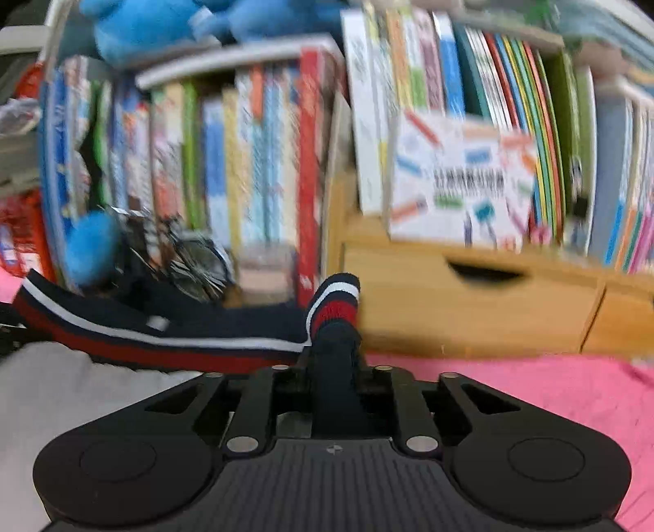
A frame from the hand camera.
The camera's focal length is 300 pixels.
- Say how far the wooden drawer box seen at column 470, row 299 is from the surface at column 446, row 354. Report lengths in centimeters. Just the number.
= 4.8
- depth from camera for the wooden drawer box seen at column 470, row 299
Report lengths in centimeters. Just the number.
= 20.4
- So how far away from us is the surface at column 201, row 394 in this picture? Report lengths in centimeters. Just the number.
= 7.6
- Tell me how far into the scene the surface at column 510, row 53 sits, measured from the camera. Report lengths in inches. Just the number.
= 7.3
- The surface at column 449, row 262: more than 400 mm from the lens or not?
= no
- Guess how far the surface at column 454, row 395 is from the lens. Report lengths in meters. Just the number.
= 0.076
